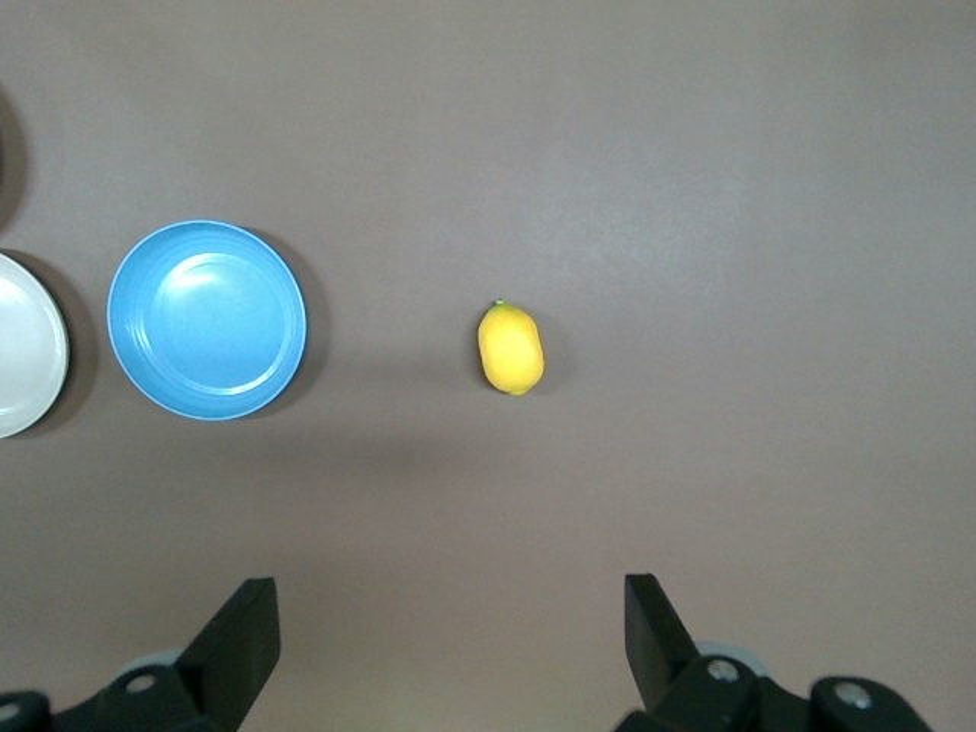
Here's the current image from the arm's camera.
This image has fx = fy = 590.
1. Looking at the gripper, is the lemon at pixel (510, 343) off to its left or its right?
That's right.
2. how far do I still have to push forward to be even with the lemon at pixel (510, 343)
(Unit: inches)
Still 15.1 inches.
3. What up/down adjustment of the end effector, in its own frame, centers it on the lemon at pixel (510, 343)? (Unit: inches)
You'd move 1.5 inches up.
